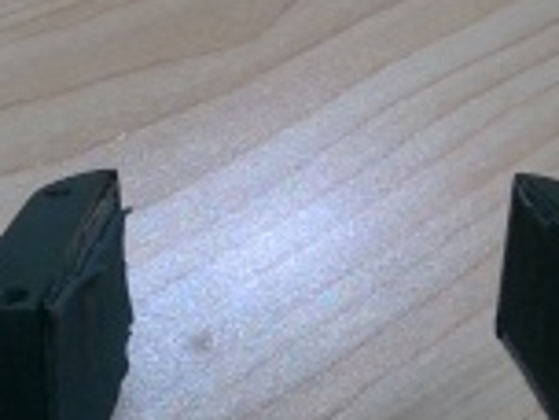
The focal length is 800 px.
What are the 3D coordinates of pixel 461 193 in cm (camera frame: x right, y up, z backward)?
(3.4, 0.3, -15.0)

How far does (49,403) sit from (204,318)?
5.4cm

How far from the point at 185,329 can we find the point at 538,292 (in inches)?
2.14

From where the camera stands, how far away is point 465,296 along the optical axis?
0.457ft

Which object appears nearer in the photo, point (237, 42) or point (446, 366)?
point (446, 366)

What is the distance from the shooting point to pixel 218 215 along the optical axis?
136mm

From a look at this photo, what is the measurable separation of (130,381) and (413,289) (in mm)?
51

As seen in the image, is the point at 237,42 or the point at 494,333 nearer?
the point at 494,333

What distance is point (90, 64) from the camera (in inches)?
5.68

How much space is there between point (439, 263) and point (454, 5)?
0.205ft

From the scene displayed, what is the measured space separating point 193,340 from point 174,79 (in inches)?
1.97

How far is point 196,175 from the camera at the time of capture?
0.138 m

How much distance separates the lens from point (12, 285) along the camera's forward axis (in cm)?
7.6

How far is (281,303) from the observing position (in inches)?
5.14

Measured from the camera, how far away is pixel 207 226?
0.441 feet

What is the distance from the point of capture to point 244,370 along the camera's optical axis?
12.4 centimetres

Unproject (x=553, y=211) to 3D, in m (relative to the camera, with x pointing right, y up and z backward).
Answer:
(0.033, 0.000, -0.096)

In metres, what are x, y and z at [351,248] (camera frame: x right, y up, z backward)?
(0.012, -0.007, -0.139)

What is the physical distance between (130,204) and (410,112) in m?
0.058

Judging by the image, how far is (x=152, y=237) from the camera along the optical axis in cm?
13.1
